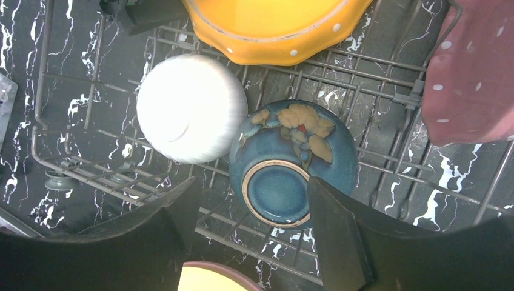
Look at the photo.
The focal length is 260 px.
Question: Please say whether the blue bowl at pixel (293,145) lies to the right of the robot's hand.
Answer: Yes

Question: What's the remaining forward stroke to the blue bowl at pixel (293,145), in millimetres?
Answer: 47

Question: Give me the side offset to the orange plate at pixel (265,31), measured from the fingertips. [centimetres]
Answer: right by 1.0

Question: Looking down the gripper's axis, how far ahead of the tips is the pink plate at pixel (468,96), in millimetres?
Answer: 55

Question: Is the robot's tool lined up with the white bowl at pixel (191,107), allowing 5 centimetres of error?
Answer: No

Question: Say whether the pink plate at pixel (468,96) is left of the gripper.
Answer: No

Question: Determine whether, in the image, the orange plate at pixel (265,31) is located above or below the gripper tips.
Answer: Above

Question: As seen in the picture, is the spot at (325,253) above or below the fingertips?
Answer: Below

